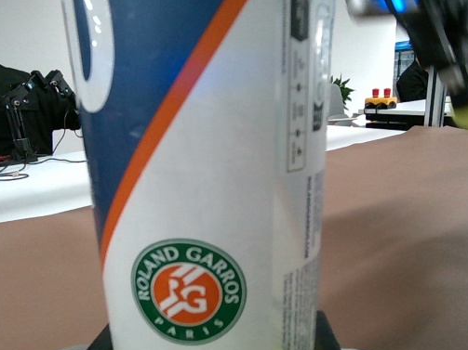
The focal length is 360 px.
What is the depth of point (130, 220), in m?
0.09
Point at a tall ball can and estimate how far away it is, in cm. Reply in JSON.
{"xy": [202, 78], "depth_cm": 7.5}
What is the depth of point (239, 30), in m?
0.07
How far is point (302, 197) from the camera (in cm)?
9.1
